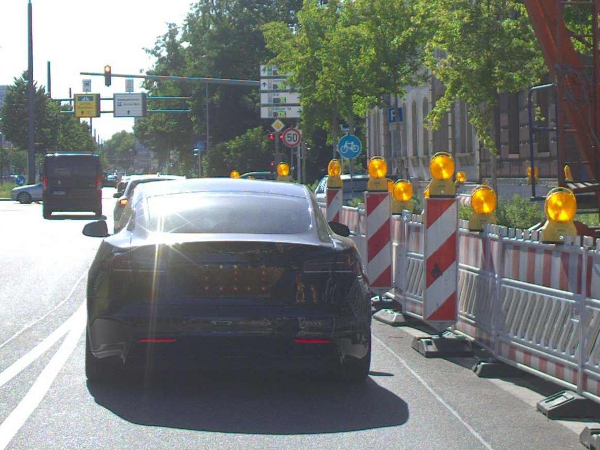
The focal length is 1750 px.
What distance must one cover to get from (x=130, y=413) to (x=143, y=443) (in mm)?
952

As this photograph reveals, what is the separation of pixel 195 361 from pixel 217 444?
144cm

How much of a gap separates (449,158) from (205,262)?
48.2 metres

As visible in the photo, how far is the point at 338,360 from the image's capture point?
36.8ft

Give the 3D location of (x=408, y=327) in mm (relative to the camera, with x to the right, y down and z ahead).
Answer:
(1060, 992, 17167)

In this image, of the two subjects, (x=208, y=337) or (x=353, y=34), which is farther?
(x=353, y=34)

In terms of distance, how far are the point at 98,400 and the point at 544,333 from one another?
3120 mm

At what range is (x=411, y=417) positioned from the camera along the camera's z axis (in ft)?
36.0

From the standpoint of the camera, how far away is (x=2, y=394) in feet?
38.8

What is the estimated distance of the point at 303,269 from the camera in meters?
11.2

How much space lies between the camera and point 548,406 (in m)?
11.6

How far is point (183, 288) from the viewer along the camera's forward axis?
36.2 feet

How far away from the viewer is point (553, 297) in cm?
1204

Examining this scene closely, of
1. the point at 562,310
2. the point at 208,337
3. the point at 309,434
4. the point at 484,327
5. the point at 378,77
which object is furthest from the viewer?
the point at 378,77

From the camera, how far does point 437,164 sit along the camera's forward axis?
62.0m

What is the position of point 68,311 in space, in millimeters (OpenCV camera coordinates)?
(-2443, 905, 18478)

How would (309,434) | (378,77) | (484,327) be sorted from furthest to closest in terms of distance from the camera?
(378,77) > (484,327) > (309,434)

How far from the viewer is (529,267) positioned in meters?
12.6

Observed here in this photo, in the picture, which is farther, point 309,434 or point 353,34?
point 353,34

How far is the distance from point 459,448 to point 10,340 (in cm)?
645

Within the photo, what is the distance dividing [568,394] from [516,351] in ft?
2.46

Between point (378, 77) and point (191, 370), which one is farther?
point (378, 77)

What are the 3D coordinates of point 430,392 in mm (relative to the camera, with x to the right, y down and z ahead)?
(901, 1152, 12192)
